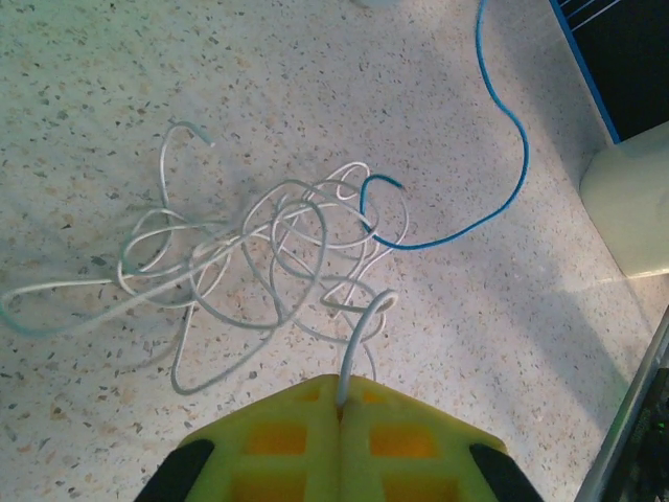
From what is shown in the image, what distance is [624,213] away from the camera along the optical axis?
38.0 cm

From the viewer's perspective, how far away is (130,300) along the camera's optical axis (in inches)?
5.89

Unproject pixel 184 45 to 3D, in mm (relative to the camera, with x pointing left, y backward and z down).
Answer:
(71, -191, -97)

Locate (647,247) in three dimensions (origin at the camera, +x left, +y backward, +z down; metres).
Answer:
(-0.297, -0.381, -0.003)

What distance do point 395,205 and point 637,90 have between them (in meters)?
0.48

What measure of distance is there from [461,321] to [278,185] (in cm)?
14.0

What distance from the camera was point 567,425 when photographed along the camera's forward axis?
286 mm

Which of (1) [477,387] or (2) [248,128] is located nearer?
(2) [248,128]

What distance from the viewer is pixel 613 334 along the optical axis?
1.195 ft

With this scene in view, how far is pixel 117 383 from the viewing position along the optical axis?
14.1 cm

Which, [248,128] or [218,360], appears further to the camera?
[248,128]

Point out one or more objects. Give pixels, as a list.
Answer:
- blue cable (526, 154)

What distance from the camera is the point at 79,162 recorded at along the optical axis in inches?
5.99

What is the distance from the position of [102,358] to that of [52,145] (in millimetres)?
80

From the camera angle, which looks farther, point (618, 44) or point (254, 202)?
point (618, 44)

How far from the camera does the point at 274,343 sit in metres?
0.18

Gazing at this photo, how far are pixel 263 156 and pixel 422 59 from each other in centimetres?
17.4

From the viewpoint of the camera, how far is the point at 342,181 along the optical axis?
22.4cm
